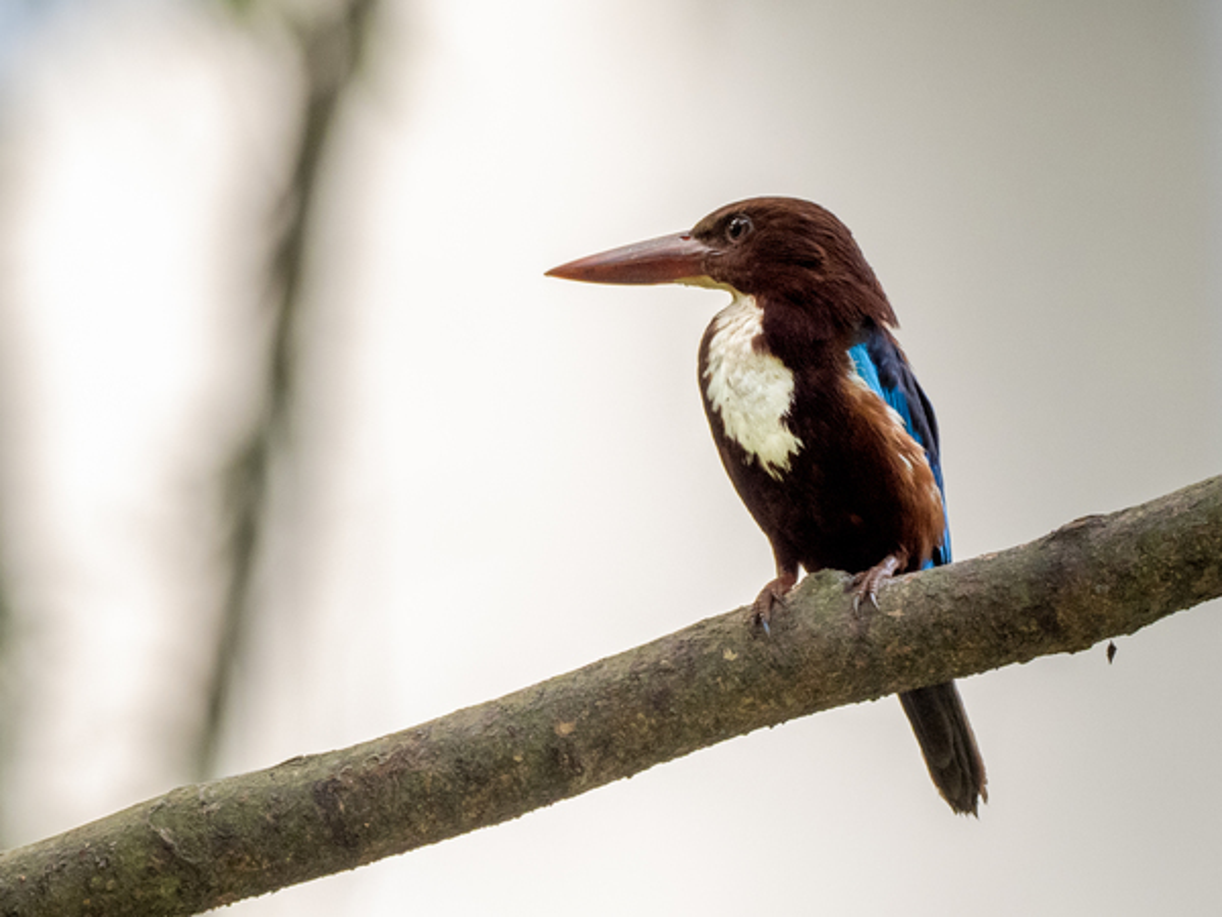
Determine the distance from the bird at (817, 418) to the spot at (976, 575).

I'd say 4.7 inches.

Distance, the spot at (789, 435) to the spot at (805, 359)?

roughly 1.1 inches

The bird at (817, 418) is how far from the camera?

Close to 25.6 inches.

Guess how far the spot at (789, 435) is from the lens.

It's roughly 25.8 inches from the lens.

depth from camera for the spot at (825, 606)

Around 22.9 inches.

From this vantage point, how far off is the spot at (805, 359)?

That's 26.0 inches.

What's the distance from my viewpoint to the spot at (976, 575)?

About 21.6 inches.

